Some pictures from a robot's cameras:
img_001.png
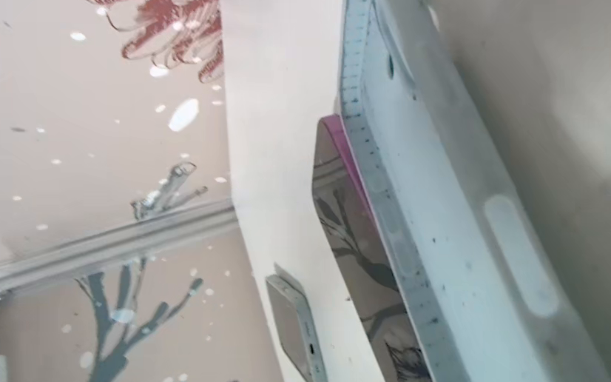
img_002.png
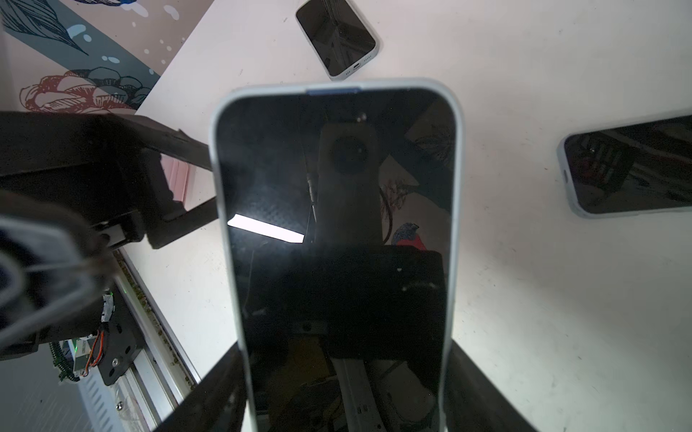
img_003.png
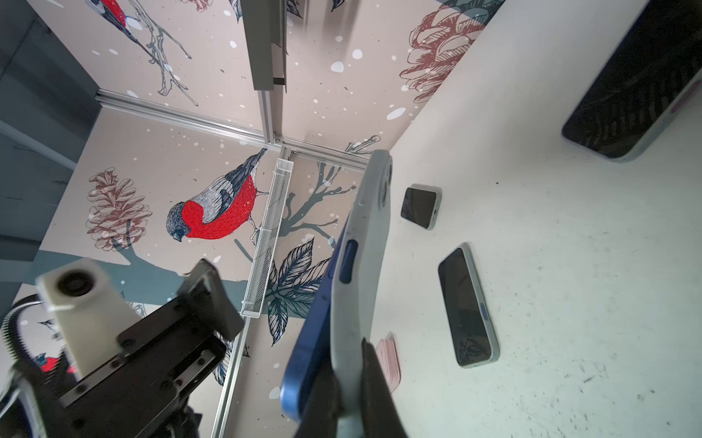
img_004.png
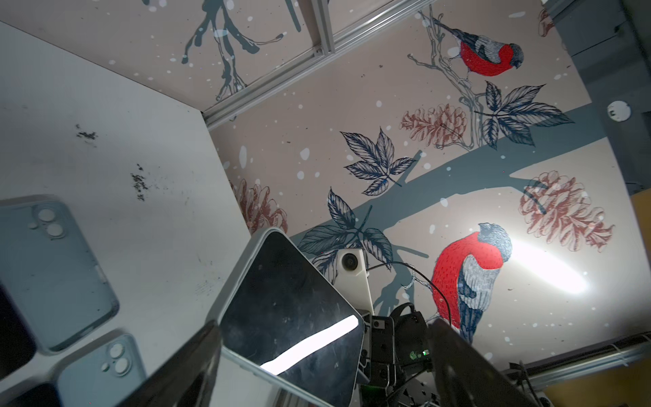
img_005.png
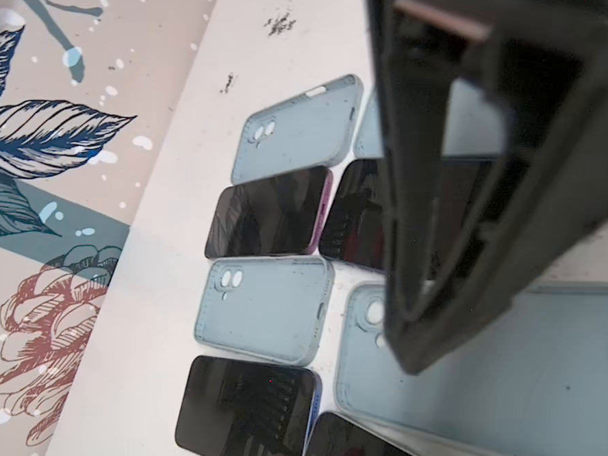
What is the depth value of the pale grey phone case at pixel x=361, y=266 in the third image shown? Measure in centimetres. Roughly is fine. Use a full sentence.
The pale grey phone case at pixel x=361, y=266 in the third image shown is at a depth of 11 cm.

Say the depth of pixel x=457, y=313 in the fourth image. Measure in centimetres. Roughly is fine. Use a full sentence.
From where the picture was taken, pixel x=457, y=313 in the fourth image is about 65 cm away.

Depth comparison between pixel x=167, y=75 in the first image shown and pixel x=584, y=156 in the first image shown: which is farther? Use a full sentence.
Of the two, pixel x=167, y=75 in the first image shown and pixel x=584, y=156 in the first image shown, the farther is pixel x=167, y=75 in the first image shown.

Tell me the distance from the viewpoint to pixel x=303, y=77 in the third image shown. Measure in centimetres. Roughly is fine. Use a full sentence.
Pixel x=303, y=77 in the third image shown is at a depth of 64 cm.

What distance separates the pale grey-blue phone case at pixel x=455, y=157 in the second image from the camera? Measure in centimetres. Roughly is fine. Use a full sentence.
The distance from the camera to the pale grey-blue phone case at pixel x=455, y=157 in the second image is 7 cm.

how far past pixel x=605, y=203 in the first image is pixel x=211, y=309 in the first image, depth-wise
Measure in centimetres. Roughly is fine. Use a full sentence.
The front-to-back separation from pixel x=605, y=203 in the first image back to pixel x=211, y=309 in the first image is 79 cm.

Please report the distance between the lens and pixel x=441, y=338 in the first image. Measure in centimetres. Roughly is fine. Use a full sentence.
Pixel x=441, y=338 in the first image sits 15 cm from the camera.

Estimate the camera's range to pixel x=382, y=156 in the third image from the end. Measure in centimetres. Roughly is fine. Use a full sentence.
Pixel x=382, y=156 in the third image from the end sits 15 cm from the camera.

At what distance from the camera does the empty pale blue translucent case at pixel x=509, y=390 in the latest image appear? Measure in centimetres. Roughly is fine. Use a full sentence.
The z-distance from the camera to the empty pale blue translucent case at pixel x=509, y=390 in the latest image is 22 cm.

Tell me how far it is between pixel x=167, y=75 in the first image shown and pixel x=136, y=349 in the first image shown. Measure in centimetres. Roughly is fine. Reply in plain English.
Straight-line distance, pixel x=167, y=75 in the first image shown to pixel x=136, y=349 in the first image shown: 43 cm.

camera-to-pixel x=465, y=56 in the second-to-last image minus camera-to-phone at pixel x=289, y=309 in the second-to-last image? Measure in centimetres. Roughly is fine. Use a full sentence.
How much farther pixel x=465, y=56 in the second-to-last image is than the phone at pixel x=289, y=309 in the second-to-last image from the camera: 46 cm.

